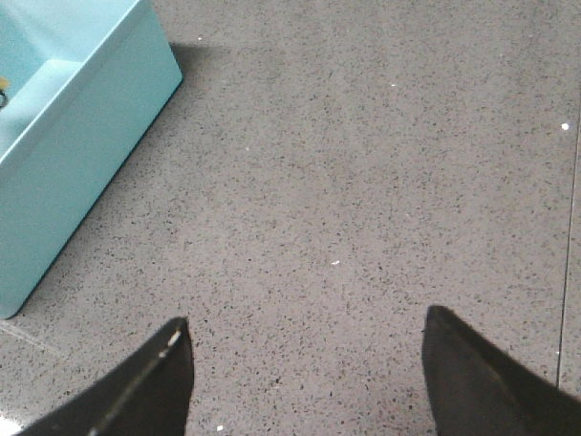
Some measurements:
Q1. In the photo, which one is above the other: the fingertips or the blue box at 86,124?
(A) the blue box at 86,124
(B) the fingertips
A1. A

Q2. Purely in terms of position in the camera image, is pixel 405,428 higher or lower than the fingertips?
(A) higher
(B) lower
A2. B

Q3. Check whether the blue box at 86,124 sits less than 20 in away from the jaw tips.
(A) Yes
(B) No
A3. A

